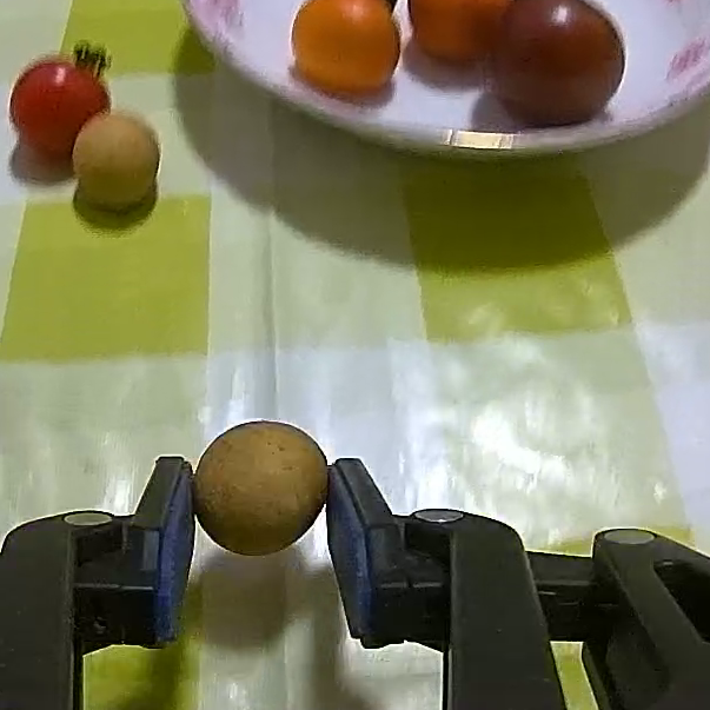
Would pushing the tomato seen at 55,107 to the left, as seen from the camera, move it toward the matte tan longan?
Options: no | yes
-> no
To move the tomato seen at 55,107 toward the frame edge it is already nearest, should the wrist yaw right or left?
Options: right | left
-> right
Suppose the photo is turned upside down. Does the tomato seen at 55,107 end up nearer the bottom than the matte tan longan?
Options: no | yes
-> yes
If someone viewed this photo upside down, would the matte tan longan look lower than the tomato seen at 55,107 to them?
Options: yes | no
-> no
